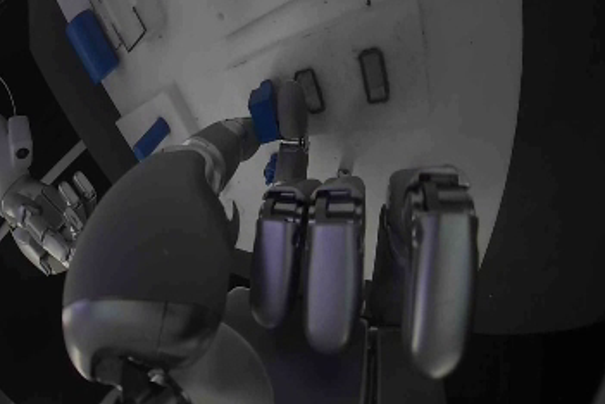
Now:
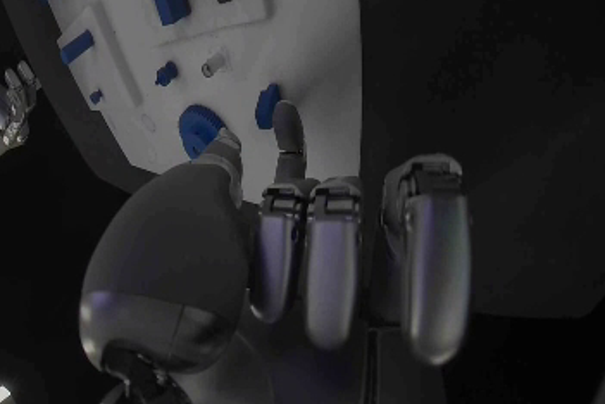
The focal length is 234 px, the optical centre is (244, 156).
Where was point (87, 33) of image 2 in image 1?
[160, 121]
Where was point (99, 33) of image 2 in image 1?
[177, 121]
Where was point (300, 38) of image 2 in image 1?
[455, 137]
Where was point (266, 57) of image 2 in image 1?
[412, 155]
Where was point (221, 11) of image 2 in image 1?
[370, 111]
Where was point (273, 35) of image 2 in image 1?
[425, 134]
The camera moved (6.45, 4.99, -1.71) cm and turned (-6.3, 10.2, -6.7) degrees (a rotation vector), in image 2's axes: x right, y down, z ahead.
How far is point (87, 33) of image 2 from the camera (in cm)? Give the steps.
Same point in image 1: (160, 121)
Lens distortion: too large to triangulate
Depth by eye ≈ 21.3 cm
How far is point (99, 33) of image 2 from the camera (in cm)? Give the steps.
Same point in image 1: (177, 121)
Lens distortion: too large to triangulate
Depth by eye ≈ 21.0 cm
